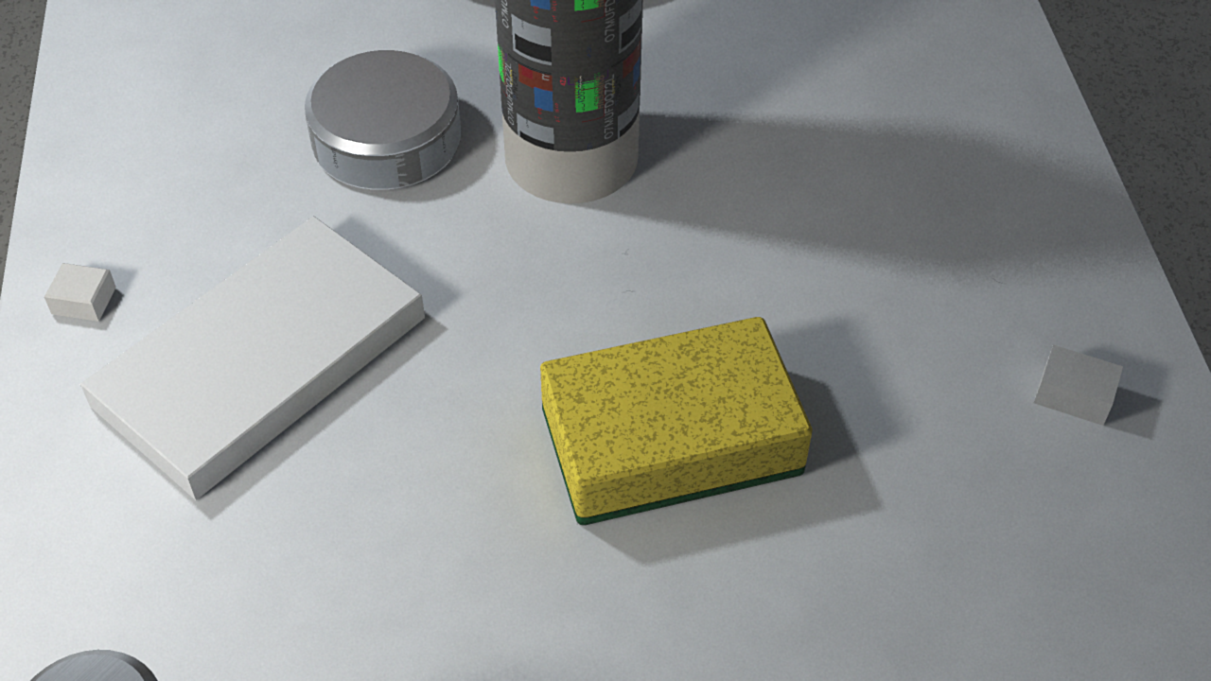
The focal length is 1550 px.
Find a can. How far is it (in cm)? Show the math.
Position in the image: (383, 119)
Edge pixels: (308, 130), (458, 109)
Apparent size = sqrt((458 - 308)^2 + (130 - 109)^2) = 151 px
Physical size ≈ 8.3 cm
Depth = focal length * physical size / apparent size = 1550 * 8.3 / 151 = 85.2 cm
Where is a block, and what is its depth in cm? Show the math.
Position in the image: (79, 291)
Edge pixels: (50, 287), (110, 296)
Apparent size = sqrt((110 - 50)^2 + (296 - 287)^2) = 61 px
Physical size ≈ 3.0 cm
Depth = focal length * physical size / apparent size = 1550 * 3.0 / 61 = 76.2 cm
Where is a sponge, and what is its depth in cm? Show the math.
Position in the image: (674, 420)
Edge pixels: (553, 446), (795, 390)
Apparent size = sqrt((795 - 553)^2 + (446 - 390)^2) = 248 px
Physical size ≈ 11.7 cm
Depth = focal length * physical size / apparent size = 1550 * 11.7 / 248 = 73.1 cm
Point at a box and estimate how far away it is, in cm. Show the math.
Position in the image: (253, 355)
Edge pixels: (134, 445), (369, 257)
Apparent size = sqrt((369 - 134)^2 + (445 - 257)^2) = 301 px
Physical size ≈ 15.3 cm
Depth = focal length * physical size / apparent size = 1550 * 15.3 / 301 = 78.8 cm
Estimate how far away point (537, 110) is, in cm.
80.7
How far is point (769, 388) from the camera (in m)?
0.731
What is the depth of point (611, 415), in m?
0.721
